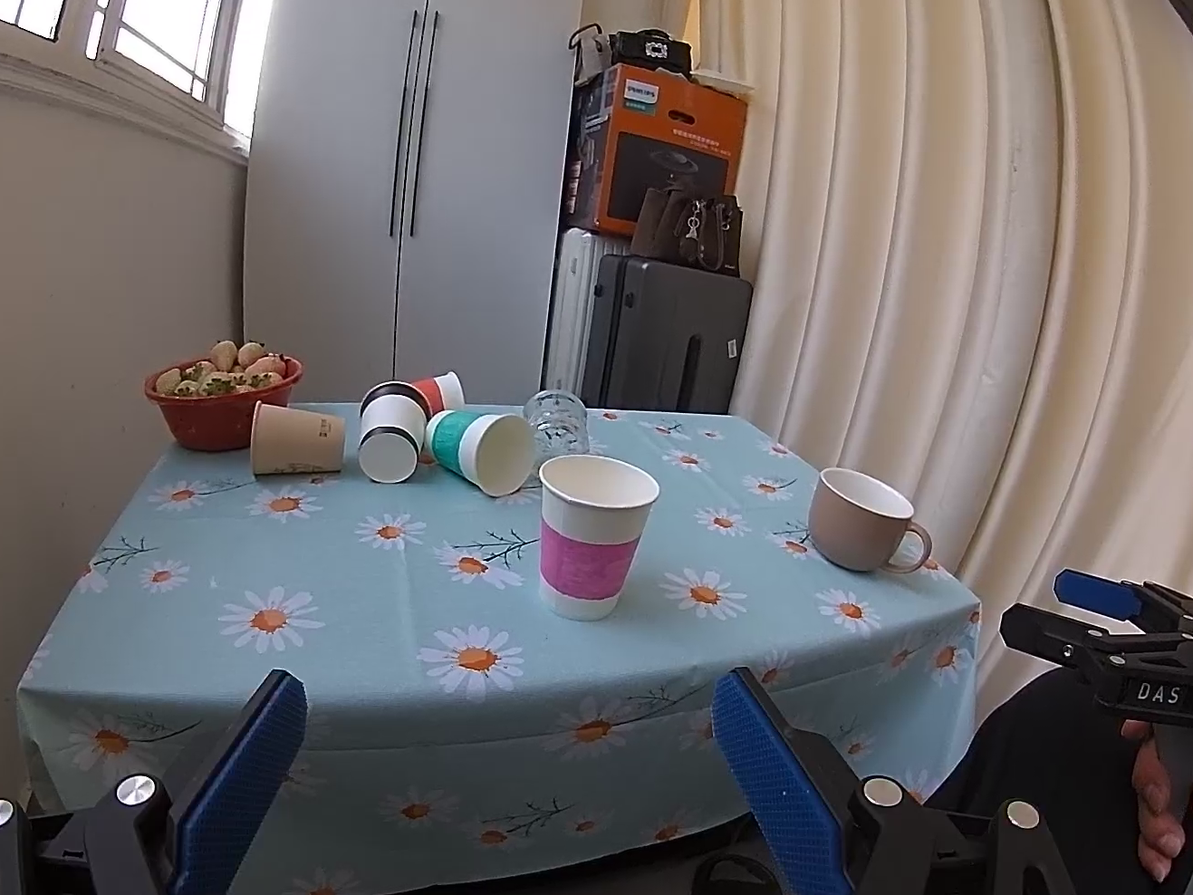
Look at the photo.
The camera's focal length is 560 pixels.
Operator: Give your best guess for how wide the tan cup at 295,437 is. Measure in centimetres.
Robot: About 5.9 centimetres.
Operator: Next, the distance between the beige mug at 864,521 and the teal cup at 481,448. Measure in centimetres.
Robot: Close to 33.6 centimetres.
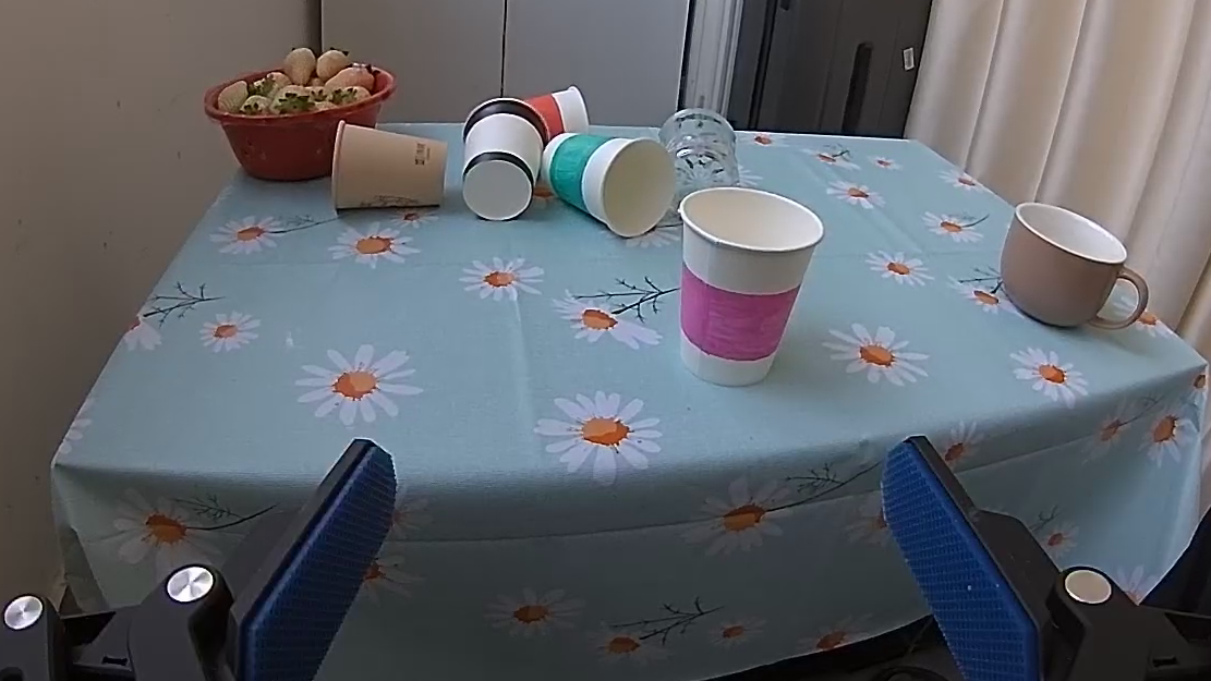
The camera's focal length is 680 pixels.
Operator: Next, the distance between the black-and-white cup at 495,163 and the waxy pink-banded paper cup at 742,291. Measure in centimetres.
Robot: Close to 23.6 centimetres.
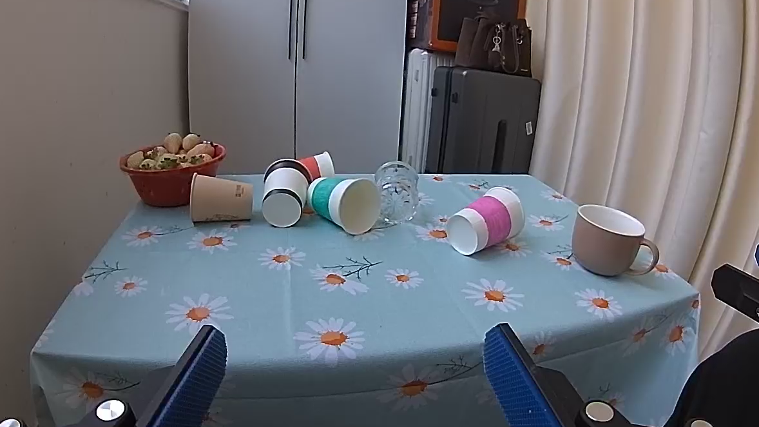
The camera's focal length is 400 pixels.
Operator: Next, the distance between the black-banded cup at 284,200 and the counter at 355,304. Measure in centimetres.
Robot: Close to 19.8 centimetres.
